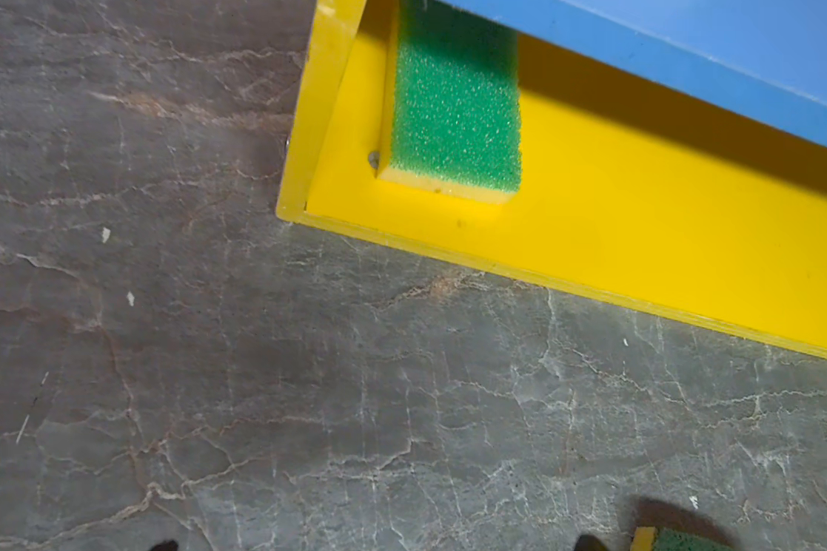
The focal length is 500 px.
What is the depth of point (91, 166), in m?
0.222
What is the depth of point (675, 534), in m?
0.223
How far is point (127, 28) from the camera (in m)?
0.248
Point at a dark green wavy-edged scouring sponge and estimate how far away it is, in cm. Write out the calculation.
Pixel: (451, 77)
Edge pixels: (386, 90), (518, 103)
Apparent span = √((518 - 386)² + (103 - 90)²) = 133 px
Actual span ≈ 6.9 cm
Depth = focal length × actual span / apparent span = 500 × 6.9 / 133 = 25.9 cm
